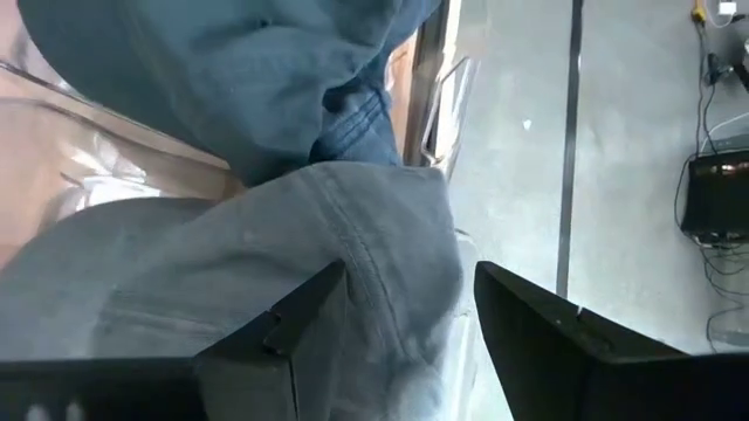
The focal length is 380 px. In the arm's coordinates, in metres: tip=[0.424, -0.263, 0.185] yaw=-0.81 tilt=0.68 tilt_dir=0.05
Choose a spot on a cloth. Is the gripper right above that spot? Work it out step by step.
Cloth: at (251, 76)
Spot straight below the gripper: (274, 266)
Offset right in the image ≈ -0.042 m
Offset up in the image ≈ 0.076 m
Image right, in the arm's axes = (cos(yaw), sin(yaw)) = (cos(-0.81), sin(-0.81)) = (0.689, -0.724)
Image up, in the arm's axes = (-sin(yaw), cos(yaw)) = (0.724, 0.689)
Move = offset right × image right + offset up × image up = -0.042 × (0.689, -0.724) + 0.076 × (0.724, 0.689) = (0.026, 0.083) m
New position = tip + move = (0.424, -0.263) + (0.026, 0.083) = (0.450, -0.180) m
Length of the move = √(0.026² + 0.083²) = 0.087 m
Lined up (within 0.02 m)? 0.087 ≥ 0.02, so no
